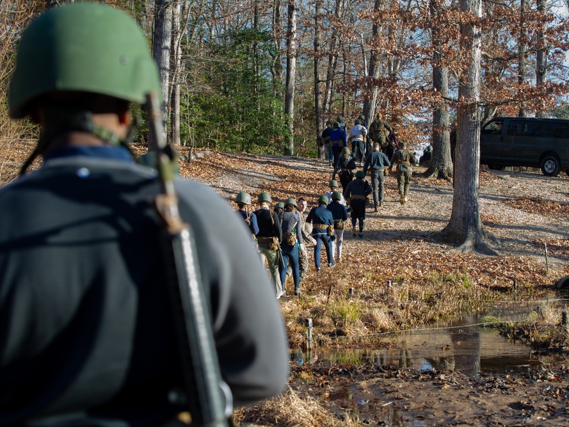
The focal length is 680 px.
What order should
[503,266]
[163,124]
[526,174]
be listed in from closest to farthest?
[503,266]
[163,124]
[526,174]

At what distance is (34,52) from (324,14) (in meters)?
29.2

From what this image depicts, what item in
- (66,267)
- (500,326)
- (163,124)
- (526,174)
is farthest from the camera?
(526,174)

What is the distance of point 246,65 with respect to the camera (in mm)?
33398

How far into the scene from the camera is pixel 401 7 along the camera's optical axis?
18013mm

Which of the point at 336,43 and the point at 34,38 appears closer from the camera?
the point at 34,38

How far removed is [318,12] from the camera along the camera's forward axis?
33.7 metres

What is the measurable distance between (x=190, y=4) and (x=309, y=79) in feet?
78.9

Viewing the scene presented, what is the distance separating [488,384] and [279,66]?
29.6 metres

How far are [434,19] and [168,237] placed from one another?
55.2 feet

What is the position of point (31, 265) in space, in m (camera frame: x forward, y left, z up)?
(1.41, 0.53, -0.11)

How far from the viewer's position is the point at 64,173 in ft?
4.91

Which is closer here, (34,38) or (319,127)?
(34,38)

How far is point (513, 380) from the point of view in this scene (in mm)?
8192

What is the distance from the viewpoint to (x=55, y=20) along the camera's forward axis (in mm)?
1619

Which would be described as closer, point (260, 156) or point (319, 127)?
point (260, 156)

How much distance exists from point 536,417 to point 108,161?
625 centimetres

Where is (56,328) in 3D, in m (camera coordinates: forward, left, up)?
(1.42, 0.48, -0.24)

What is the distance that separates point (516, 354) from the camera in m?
9.76

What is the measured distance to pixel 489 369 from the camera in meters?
9.00

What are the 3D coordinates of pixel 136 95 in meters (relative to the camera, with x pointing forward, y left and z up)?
(1.60, 0.35, 0.28)

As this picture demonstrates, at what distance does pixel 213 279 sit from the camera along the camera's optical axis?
4.91 ft

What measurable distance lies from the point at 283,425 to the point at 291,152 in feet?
90.3
